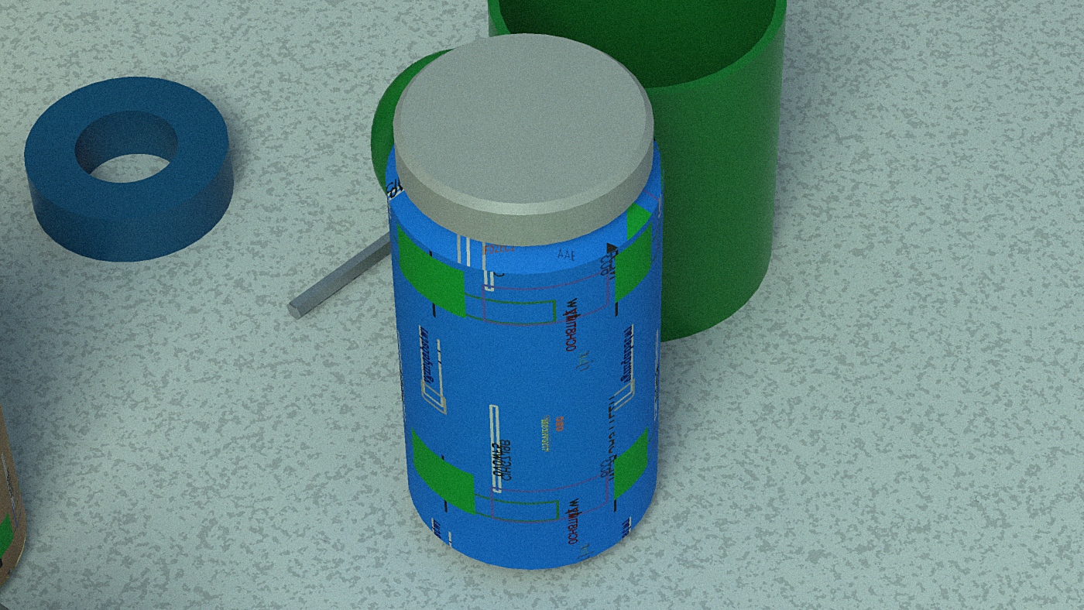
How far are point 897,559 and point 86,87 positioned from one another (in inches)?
11.85

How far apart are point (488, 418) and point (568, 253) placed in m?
0.063

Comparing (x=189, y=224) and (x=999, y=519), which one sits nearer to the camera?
(x=999, y=519)

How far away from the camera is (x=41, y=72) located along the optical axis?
0.977m

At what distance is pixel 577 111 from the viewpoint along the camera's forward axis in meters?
0.751

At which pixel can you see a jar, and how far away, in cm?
(527, 297), 74.7 cm

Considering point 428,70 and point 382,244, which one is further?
point 382,244

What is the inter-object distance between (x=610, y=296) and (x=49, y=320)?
0.221 metres

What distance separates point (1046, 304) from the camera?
901mm

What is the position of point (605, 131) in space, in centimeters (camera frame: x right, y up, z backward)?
(1.6, 4.3, -74.6)

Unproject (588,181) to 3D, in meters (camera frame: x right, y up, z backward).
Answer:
(0.012, 0.030, -0.734)

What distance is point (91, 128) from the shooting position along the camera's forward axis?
93.5 centimetres

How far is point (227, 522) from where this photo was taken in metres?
0.849

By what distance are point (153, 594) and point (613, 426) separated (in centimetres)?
14.1

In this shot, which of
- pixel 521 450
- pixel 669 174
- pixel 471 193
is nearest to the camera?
pixel 471 193

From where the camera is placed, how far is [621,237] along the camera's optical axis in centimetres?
74.7

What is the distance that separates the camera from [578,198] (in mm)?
731

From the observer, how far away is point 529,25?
2.915 ft
